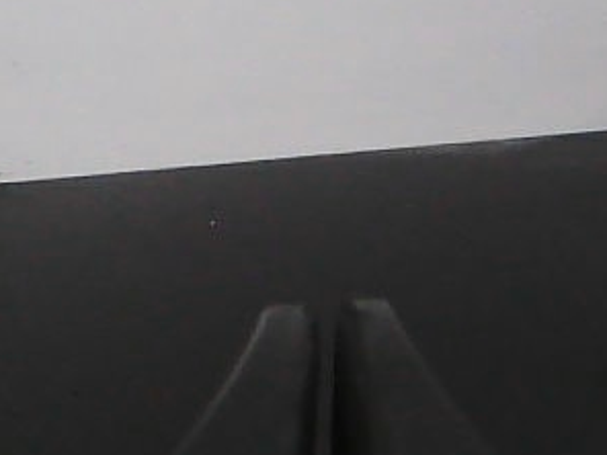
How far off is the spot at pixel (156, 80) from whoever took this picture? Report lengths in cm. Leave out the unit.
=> 91
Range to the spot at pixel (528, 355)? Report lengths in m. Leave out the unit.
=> 0.61
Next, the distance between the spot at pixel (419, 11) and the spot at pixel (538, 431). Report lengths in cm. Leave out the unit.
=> 44
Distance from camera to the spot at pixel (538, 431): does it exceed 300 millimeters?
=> Yes
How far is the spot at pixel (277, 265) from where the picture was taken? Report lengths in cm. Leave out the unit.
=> 74
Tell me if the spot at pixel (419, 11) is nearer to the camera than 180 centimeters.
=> Yes
